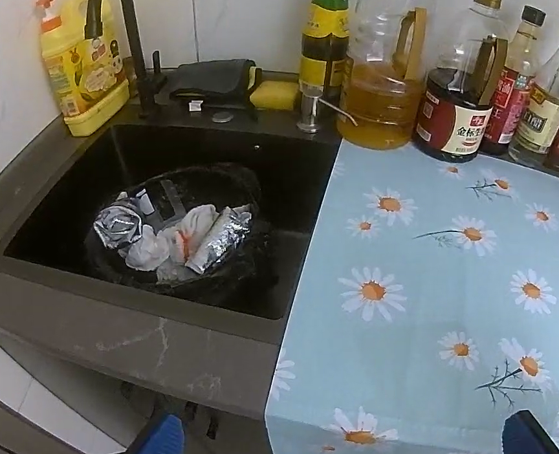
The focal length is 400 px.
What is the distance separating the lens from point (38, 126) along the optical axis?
58.0 centimetres

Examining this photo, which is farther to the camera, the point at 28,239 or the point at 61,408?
the point at 61,408

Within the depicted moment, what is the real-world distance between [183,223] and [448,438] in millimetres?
419

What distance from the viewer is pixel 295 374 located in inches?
12.74

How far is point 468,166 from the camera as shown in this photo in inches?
21.15

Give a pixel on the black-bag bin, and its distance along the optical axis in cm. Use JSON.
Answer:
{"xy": [241, 183], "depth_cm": 59.6}

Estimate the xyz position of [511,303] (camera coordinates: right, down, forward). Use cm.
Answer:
(24.4, 7.4, 36.6)

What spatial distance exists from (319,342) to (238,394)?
86 mm

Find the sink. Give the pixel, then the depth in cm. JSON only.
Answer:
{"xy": [53, 235], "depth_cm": 55.1}

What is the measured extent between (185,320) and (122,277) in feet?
0.492

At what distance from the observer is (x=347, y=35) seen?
52.9cm

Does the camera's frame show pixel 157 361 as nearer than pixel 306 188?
Yes

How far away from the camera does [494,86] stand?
449mm

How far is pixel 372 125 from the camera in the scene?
53.2cm

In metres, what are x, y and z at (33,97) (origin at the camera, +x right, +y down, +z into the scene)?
(-0.410, -0.230, 0.549)

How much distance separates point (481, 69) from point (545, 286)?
287 mm

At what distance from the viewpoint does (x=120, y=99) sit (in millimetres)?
674

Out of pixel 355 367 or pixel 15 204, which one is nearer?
pixel 355 367

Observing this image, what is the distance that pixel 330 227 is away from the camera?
445 mm
